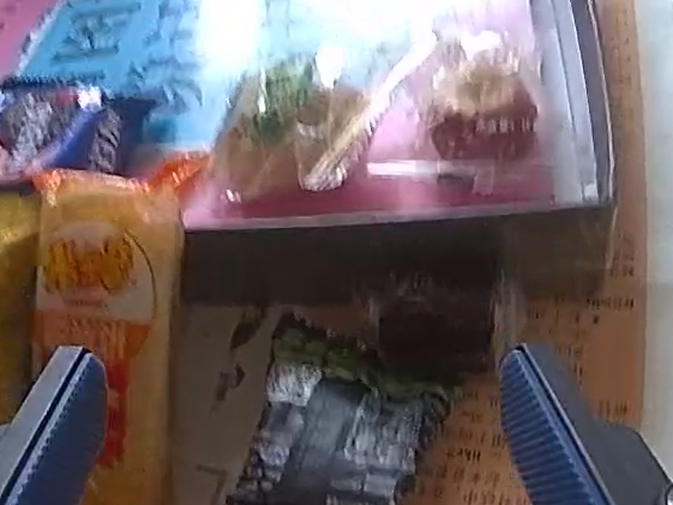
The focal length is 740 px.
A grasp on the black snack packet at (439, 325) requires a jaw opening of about 2.9 cm.
